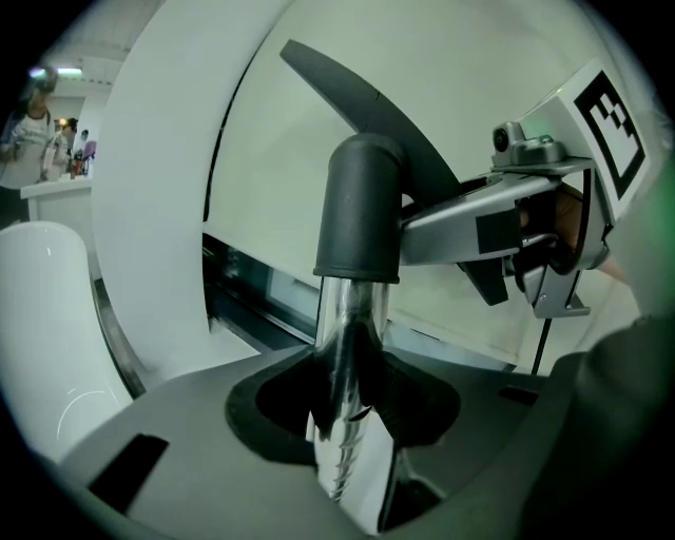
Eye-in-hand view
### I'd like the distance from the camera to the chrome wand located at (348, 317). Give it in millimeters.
The camera is 74 millimetres from the chrome wand located at (348, 317).

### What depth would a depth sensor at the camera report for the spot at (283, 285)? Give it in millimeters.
Somewhere near 549 millimetres.

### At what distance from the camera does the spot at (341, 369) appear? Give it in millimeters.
About 73 millimetres from the camera.

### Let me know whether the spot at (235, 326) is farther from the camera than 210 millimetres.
Yep.

